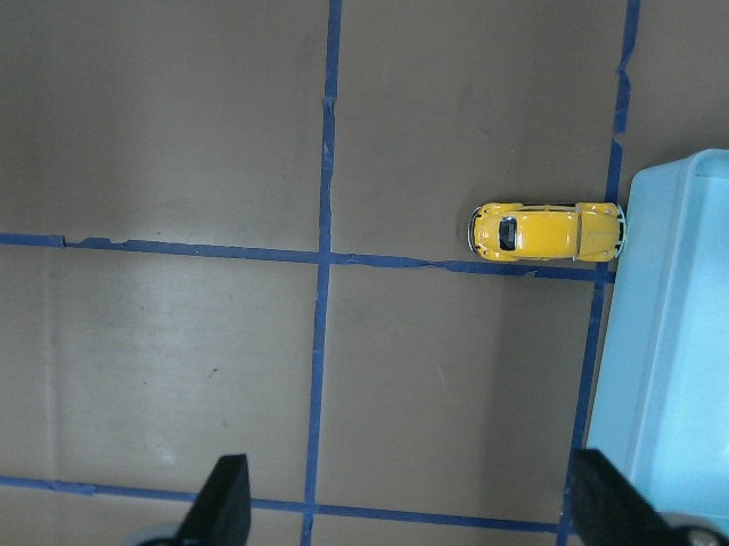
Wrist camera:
Planning a pinch grasp on the yellow beetle car: how wide is it (mm)? Number only.
44

What is the longest dimension of the yellow beetle car (mm)? Number only.
125

What depth would a depth sensor at the camera report for the light blue bin (mm)? Number only.
470

